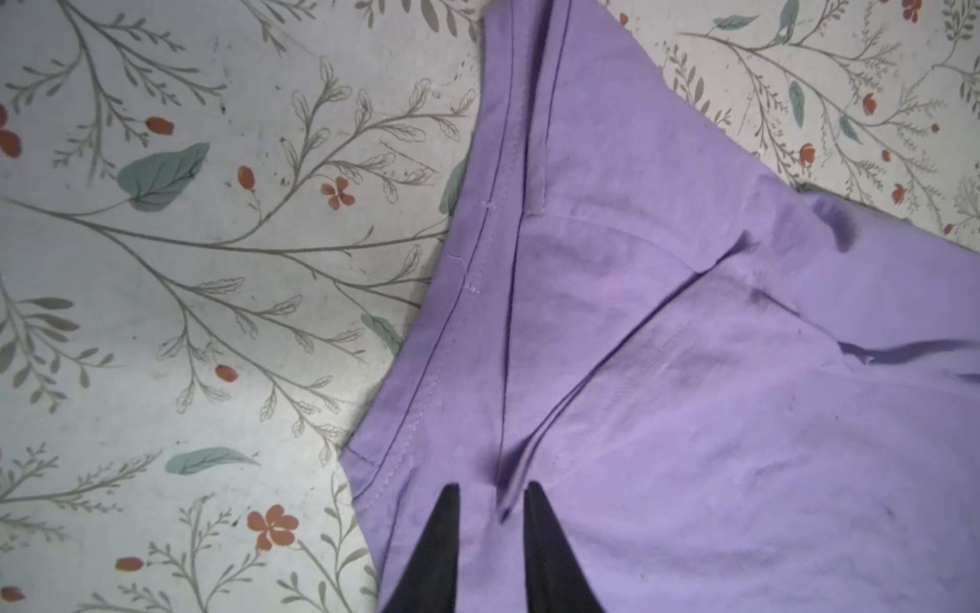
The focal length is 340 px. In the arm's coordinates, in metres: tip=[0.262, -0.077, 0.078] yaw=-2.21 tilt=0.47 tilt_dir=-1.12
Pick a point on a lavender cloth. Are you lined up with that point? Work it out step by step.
Lavender cloth: pixel (692, 343)
Where the gripper would land: (454, 417)
Offset right in the image ~ 0.117 m
Offset up in the image ~ 0.029 m
Image right, in the arm's axes = (cos(yaw), sin(yaw)) = (cos(-2.21), sin(-2.21)) = (-0.597, -0.803)
Image up, in the arm's axes = (-sin(yaw), cos(yaw)) = (0.803, -0.597)
Move = offset right * image right + offset up * image up = 0.117 * (-0.597, -0.803) + 0.029 * (0.803, -0.597) = (-0.047, -0.111) m
New position = tip + move = (0.262, -0.077) + (-0.047, -0.111) = (0.215, -0.188) m
Distance to move = sqrt((-0.047)**2 + (-0.111)**2) = 0.121 m
Lined up (within 0.02 m)? 0.121 >= 0.02, so no
